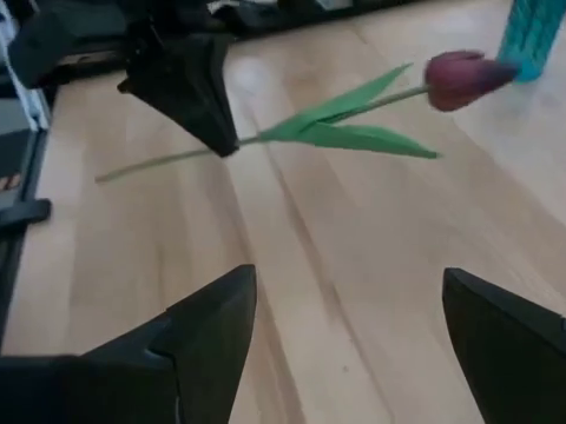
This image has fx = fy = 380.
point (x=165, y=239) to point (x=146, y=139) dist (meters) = 0.155
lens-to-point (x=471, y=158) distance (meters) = 0.342
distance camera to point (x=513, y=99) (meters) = 0.394
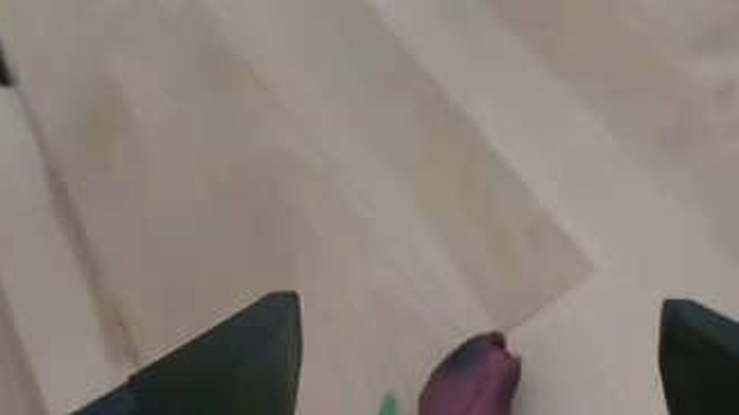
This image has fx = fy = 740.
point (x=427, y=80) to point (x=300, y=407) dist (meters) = 0.167
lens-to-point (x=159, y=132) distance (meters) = 0.391
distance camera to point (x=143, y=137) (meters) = 0.392
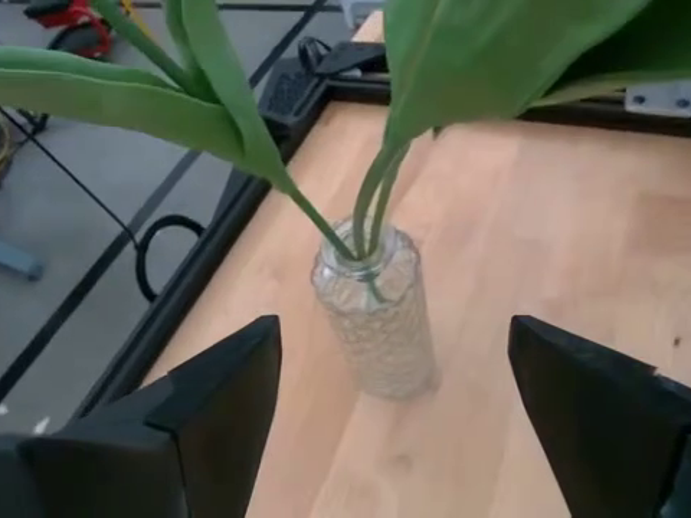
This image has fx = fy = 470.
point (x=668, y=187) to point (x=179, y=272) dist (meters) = 0.385
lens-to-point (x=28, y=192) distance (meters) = 2.043
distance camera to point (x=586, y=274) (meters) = 0.319
